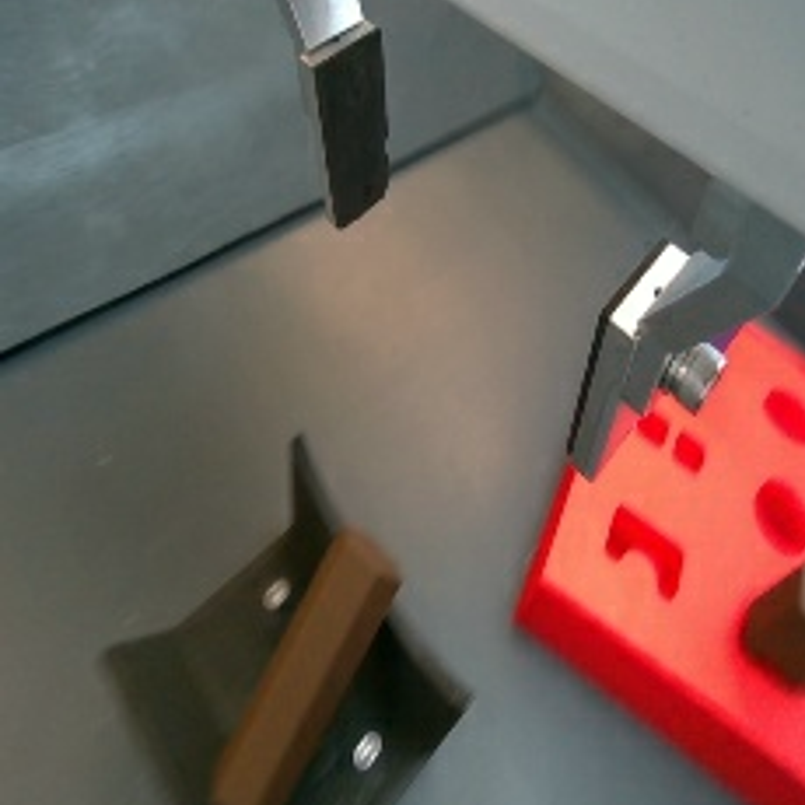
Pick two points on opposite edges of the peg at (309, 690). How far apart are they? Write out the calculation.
True span ~ 3.1 cm
Opposite edges: (268, 669), (337, 704)
Span in the image = sqrt((337 - 268)**2 + (704 - 669)**2) = 77 px
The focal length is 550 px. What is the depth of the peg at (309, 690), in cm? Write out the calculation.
Depth = focal length * true span / span in the image = 550 * 3.1 / 77 = 22.1 cm
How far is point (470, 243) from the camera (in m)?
0.456
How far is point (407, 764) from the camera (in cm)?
26.8
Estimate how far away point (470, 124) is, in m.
0.524
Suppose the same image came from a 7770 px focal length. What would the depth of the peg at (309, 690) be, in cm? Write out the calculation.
Depth = focal length * true span / span in the image = 7770 * 3.1 / 77 = 312.8 cm
